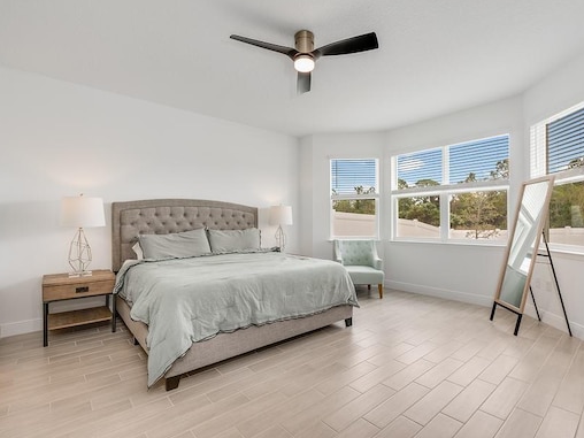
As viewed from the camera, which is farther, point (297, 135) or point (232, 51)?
point (297, 135)

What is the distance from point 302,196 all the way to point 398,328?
121 inches

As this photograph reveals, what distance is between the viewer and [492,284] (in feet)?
13.6

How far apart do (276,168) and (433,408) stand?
14.4 ft

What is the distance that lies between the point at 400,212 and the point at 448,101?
1903 millimetres

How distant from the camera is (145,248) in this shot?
3.85 metres

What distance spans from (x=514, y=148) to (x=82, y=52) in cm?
492

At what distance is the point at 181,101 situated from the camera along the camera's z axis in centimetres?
431

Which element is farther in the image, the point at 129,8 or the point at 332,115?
the point at 332,115

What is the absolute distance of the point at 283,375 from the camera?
2.48 metres

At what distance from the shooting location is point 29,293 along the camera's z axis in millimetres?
3581

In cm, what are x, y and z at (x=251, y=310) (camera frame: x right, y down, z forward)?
(-33, 77, 272)

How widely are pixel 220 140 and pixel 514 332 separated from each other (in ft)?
14.7

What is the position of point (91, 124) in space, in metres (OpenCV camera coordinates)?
(-2.32, -1.09, 3.95)

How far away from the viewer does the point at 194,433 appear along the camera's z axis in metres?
1.84

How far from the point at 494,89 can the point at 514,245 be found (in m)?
1.88

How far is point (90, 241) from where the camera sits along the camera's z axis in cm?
394

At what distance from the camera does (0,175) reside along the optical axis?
11.4 feet

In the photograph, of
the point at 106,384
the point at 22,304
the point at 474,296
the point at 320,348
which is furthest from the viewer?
the point at 474,296

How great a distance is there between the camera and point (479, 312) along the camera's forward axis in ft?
13.0

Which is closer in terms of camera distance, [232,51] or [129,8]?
[129,8]

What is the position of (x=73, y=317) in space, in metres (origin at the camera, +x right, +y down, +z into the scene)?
(-2.23, 1.02, 3.46)

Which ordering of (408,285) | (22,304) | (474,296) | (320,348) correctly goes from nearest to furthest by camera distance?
(320,348) < (22,304) < (474,296) < (408,285)
